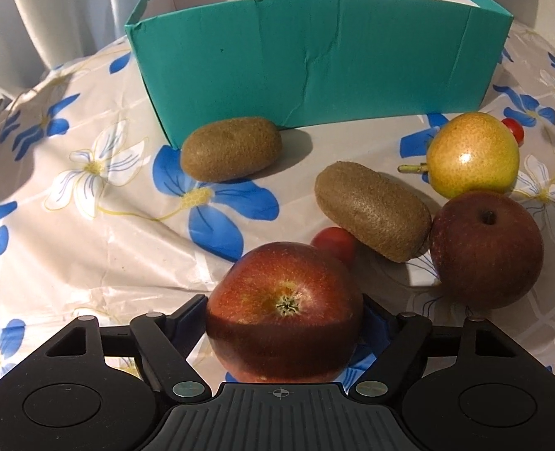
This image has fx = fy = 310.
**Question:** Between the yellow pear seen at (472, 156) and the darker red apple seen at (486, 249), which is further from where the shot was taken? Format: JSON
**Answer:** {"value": "yellow pear"}

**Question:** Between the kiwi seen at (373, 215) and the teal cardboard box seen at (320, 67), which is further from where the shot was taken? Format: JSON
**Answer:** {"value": "teal cardboard box"}

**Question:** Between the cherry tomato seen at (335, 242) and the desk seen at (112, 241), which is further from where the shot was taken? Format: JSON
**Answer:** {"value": "desk"}

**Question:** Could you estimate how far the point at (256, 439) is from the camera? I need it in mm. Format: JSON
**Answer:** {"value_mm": 47}

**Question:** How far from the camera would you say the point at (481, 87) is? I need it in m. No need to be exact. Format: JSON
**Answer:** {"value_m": 0.21}

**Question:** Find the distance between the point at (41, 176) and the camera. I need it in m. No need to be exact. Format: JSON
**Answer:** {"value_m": 0.23}

